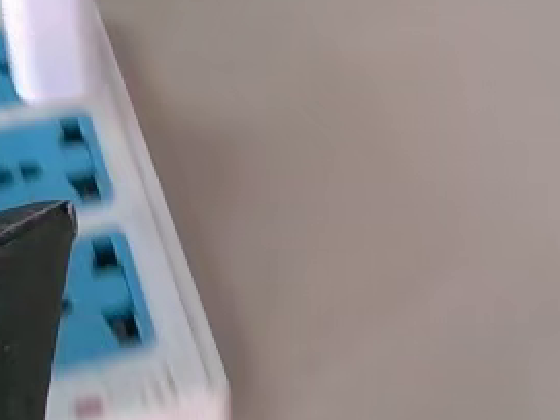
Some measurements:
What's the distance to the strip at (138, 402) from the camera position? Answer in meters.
0.170
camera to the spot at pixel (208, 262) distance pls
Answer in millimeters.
241
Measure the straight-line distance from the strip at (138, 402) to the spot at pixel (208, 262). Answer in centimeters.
7.6
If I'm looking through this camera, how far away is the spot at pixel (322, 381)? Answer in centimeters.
22.0
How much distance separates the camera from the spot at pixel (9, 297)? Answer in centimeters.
7.9
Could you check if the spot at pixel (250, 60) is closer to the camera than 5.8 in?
nope
